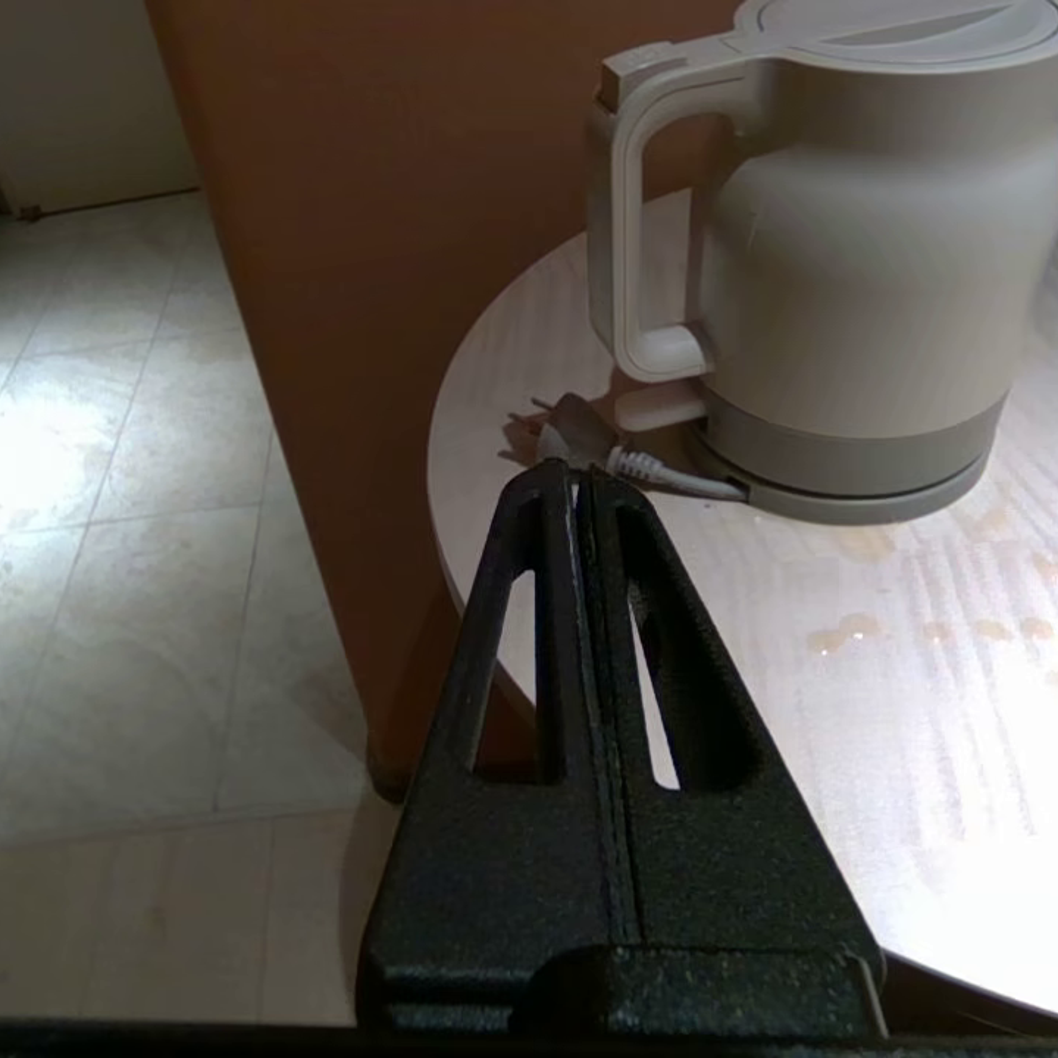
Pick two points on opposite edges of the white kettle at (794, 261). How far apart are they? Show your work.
Physical size: about 17.5 cm
Opposite edges: (589, 261), (1046, 261)
Size in pixels = 1046 - 589 = 457 px
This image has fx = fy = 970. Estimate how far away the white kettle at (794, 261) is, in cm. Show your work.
Distance from the camera = focal length * physical size / size in pixels = 970 * 17.5 / 457 = 37.1 cm
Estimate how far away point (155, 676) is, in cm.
147.4
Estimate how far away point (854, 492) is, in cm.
42.6
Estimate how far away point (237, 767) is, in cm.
134.1
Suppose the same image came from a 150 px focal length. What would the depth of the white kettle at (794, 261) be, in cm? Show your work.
Distance from the camera = focal length * physical size / size in pixels = 150 * 17.5 / 457 = 5.7 cm
